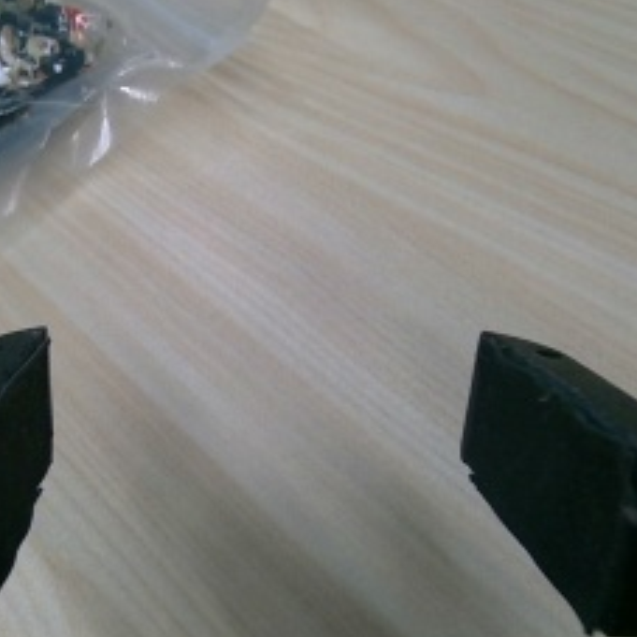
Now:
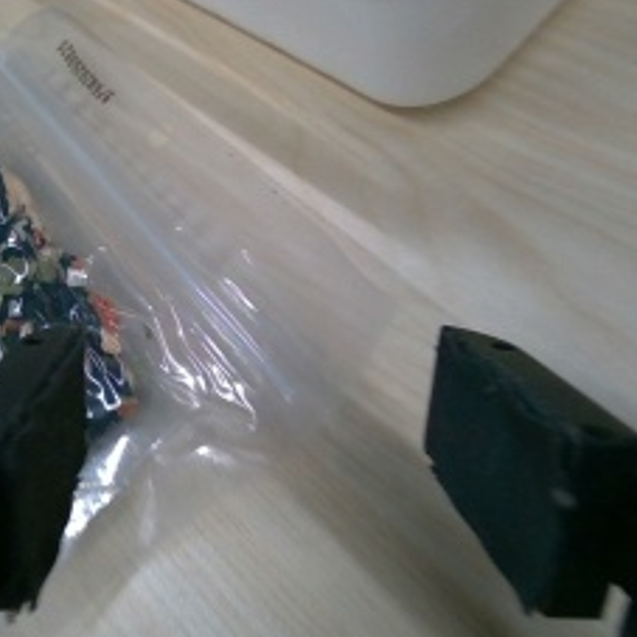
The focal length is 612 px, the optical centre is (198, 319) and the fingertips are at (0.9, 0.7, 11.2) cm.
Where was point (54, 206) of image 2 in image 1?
out of view
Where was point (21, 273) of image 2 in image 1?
[3, 4]
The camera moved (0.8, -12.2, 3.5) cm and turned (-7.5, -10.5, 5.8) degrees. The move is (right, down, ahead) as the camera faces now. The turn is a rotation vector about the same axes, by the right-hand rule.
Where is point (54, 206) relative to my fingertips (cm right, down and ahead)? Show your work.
In image 1: out of view, so can't triangulate
Estimated depth: about 18.4 cm
Right of the camera = (x - centre x) * depth / focal length = (54 - 198) * 18.4 / 612 = -4.3 cm
Down from the camera = (y - centre y) * depth / focal length = (206 - 319) * 18.4 / 612 = -3.4 cm
Offset = (right, down, depth) - fingertips = (-4.3, -3.4, 18.4) - (0.9, 0.7, 11.2) = (-5.2, -4.1, 7.2) cm
Between the fingers? no
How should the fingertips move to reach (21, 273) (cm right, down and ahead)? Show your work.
In image 1: (3, 4)
Lens distortion: small
Without the rotation = (3, 4) rotated by (7.5, 10.5, -5.8) degrees = (76, -70)
Parallax in y = -70 - 273 = -343 px
Pixels from centre = -70 - 319 = -389 px
Depth = (focal length * move down - pixels from centre * move ahead) / parallax = (612 * (-12.2) - (-389) * 3.5) / (-343) = (-7466.4 - (-1361.5)) / (-343) = -6104.9 / (-343) = 17.8 cm
Right of the camera = (x - centre x) * depth / focal length = (21 - 198) * 17.8 / 612 = -5.1 cm
Down from the camera = (y - centre y) * depth / focal length = (273 - 319) * 17.8 / 612 = -1.3 cm
Offset = (right, down, depth) - fingertips = (-5.1, -1.3, 17.8) - (0.9, 0.7, 11.2) = (-6.0, -2.0, 6.6) cm
Between the fingers? no
